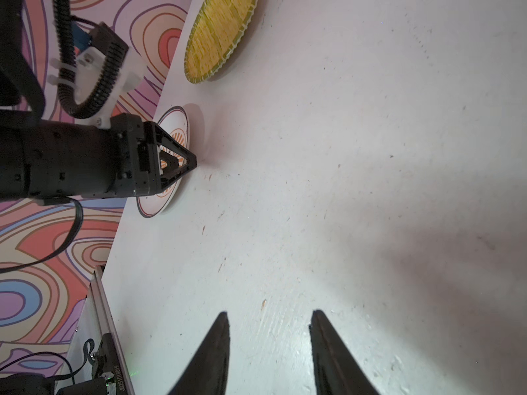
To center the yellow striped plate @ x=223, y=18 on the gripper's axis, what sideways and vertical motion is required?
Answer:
Left by 7.8 cm / up by 16.7 cm.
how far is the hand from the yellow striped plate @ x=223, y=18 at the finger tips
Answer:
About 40.5 cm.
